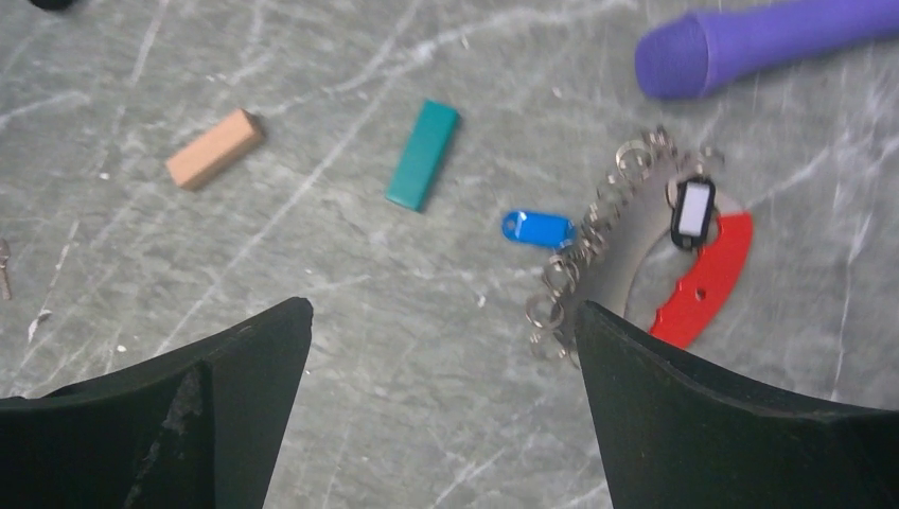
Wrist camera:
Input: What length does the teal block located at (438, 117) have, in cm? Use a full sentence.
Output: The true length of the teal block located at (438, 117), not its pixel size, is 7.5 cm.
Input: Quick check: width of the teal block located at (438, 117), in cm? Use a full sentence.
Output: The real-world width of the teal block located at (438, 117) is close to 2.7 cm.
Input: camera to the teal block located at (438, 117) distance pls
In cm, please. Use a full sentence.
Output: Seen from the camera, the teal block located at (438, 117) lies at a depth of 31.9 cm.
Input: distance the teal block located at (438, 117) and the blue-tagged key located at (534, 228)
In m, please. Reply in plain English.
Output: Straight-line distance, the teal block located at (438, 117) to the blue-tagged key located at (534, 228): 0.102 m.
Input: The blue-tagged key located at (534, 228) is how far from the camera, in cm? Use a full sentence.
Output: From the lens, the blue-tagged key located at (534, 228) is about 30.9 cm away.
